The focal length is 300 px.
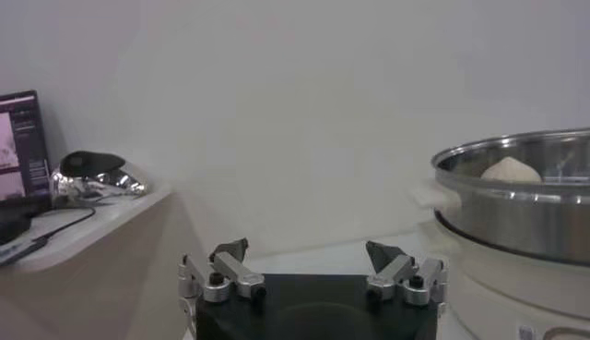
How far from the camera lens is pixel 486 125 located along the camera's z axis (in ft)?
2.16

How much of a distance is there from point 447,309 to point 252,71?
56.2 cm

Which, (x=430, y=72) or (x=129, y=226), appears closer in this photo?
(x=430, y=72)

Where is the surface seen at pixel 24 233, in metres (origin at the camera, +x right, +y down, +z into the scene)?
(-0.433, 0.098, 0.477)

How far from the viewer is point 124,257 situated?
0.75m

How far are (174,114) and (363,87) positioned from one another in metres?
0.42

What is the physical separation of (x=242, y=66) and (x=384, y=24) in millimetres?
310

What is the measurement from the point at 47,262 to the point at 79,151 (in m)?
0.33

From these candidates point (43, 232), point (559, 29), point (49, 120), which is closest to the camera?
point (43, 232)

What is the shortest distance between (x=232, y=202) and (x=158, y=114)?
258 mm

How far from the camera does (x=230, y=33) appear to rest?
63.4 centimetres

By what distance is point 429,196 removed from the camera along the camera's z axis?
14.46 inches

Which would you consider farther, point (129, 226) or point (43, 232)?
point (129, 226)

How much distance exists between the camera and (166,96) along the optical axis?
0.66 meters

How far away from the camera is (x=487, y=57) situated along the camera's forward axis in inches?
24.94

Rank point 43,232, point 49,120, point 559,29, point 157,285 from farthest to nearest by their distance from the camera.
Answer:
point 157,285 → point 49,120 → point 559,29 → point 43,232

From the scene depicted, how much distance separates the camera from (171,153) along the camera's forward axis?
27.05 inches

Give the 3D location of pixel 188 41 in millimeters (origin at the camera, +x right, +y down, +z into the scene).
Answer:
(-228, -274, 638)

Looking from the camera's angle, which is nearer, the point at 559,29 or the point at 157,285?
the point at 559,29

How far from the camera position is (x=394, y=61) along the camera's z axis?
64.1 centimetres

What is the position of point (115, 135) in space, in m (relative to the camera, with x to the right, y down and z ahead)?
(-0.409, -0.081, 0.680)

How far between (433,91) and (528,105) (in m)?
0.20

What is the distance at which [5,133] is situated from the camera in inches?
25.49
